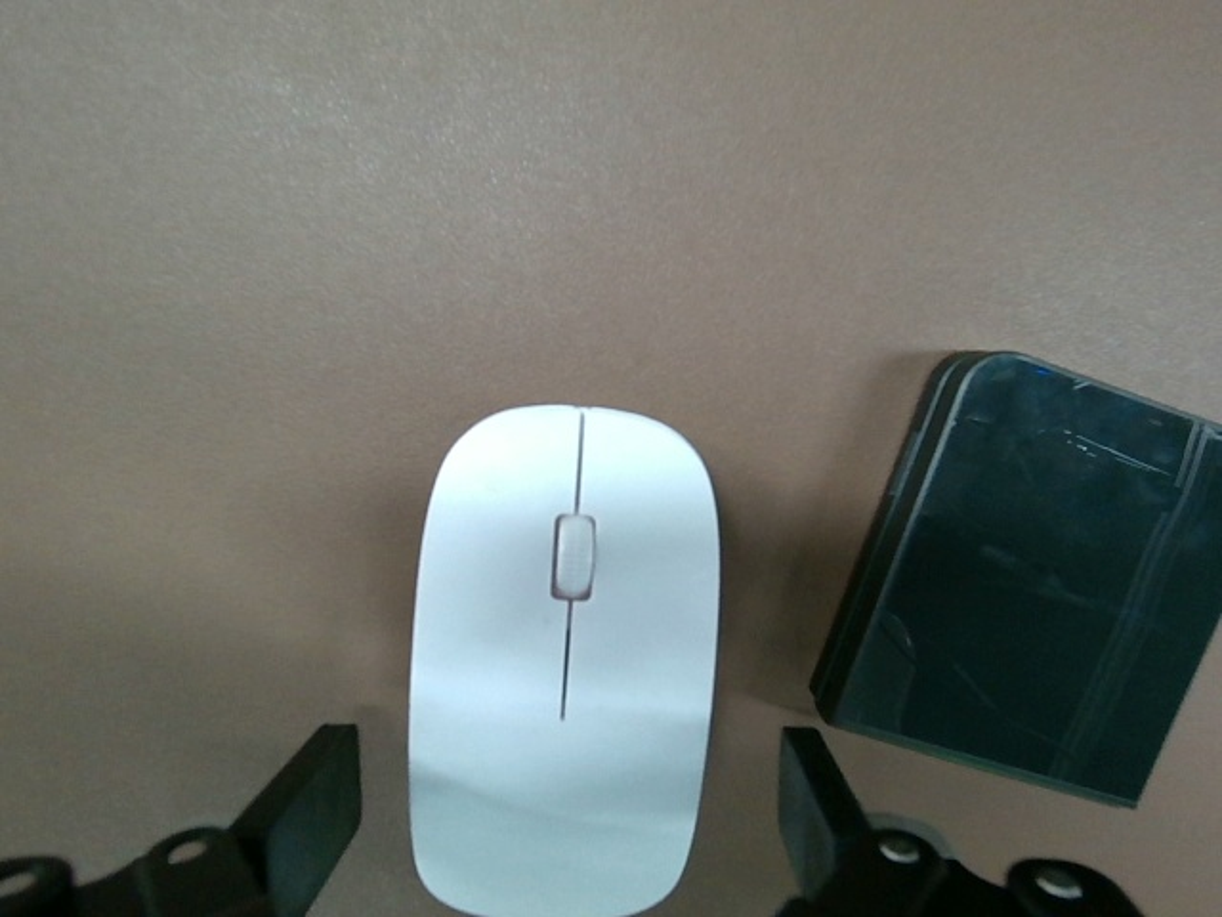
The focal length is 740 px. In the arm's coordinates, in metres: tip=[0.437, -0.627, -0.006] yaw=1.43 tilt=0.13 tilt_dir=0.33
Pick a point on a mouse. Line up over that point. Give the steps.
Mouse: pixel (568, 660)
Spot straight below the gripper: (570, 746)
Offset right in the image ≈ 0.000 m
Offset up in the image ≈ 0.026 m
Image right, in the arm's axes = (cos(yaw), sin(yaw)) = (cos(1.43), sin(1.43)) = (0.140, 0.990)
Image up, in the arm's axes = (-sin(yaw), cos(yaw)) = (-0.990, 0.140)
Move = offset right × image right + offset up × image up = 0.000 × (0.140, 0.990) + 0.026 × (-0.990, 0.140) = (-0.026, 0.004) m
Target = tip + move = (0.437, -0.627) + (-0.026, 0.004) = (0.411, -0.623) m
Distance to move = √((-0.026)² + 0.004²) = 0.026 m
Already lined up (within 0.02 m)? 0.026 ≥ 0.02, so no
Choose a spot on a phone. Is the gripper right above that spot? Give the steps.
Phone: pixel (1032, 575)
Spot straight below the gripper: (570, 746)
Offset right in the image ≈ 0.094 m
Offset up in the image ≈ 0.041 m
Image right, in the arm's axes = (cos(yaw), sin(yaw)) = (cos(1.43), sin(1.43)) = (0.140, 0.990)
Image up, in the arm's axes = (-sin(yaw), cos(yaw)) = (-0.990, 0.140)
Move = offset right × image right + offset up × image up = 0.094 × (0.140, 0.990) + 0.041 × (-0.990, 0.140) = (-0.027, 0.099) m
Target = tip + move = (0.437, -0.627) + (-0.027, 0.099) = (0.410, -0.528) m
Distance to move = √((-0.027)² + 0.099²) = 0.103 m
Lined up (within 0.02 m)? 0.103 ≥ 0.02, so no
